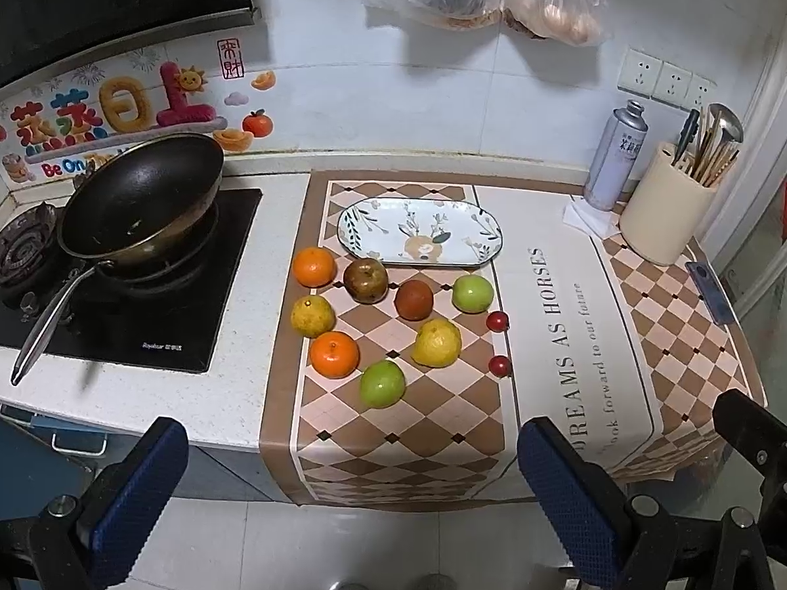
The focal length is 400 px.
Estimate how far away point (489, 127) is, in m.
0.710
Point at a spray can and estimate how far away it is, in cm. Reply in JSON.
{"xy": [627, 130], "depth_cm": 57.5}
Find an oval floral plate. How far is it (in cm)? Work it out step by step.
Position in the image: (397, 231)
Endpoints: (338, 227), (501, 237)
Apparent span = √((501 - 338)² + (237 - 227)²) = 163 px
Physical span ≈ 28.1 cm
Distance = focal length · physical span / apparent span = 400 · 28.1 / 163 = 69.0 cm
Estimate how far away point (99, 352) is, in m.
0.559
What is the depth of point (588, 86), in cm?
59.7
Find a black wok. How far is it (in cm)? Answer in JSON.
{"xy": [130, 212], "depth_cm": 66.5}
